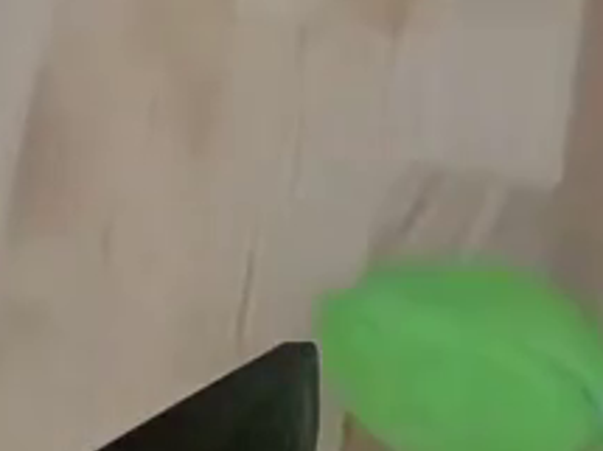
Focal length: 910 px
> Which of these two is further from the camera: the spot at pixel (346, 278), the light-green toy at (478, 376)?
The spot at pixel (346, 278).
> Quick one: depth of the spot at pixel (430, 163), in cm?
23 centimeters.
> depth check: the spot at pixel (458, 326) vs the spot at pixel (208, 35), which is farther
The spot at pixel (208, 35).
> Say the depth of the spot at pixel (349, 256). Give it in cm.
23 centimeters.
